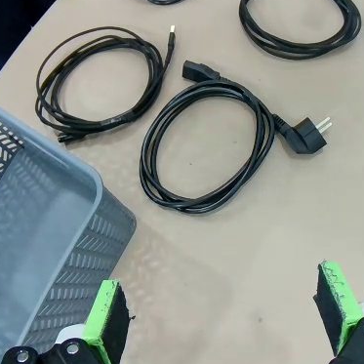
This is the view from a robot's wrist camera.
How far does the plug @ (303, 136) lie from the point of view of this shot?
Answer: 35.5 centimeters
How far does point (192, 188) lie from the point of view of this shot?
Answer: 39.0 centimeters
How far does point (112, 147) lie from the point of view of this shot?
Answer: 42.1 centimeters
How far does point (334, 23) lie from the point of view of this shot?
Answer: 41.7 centimeters
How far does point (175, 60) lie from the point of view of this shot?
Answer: 44.0 centimeters
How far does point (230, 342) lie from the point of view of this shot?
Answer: 34.0 centimeters
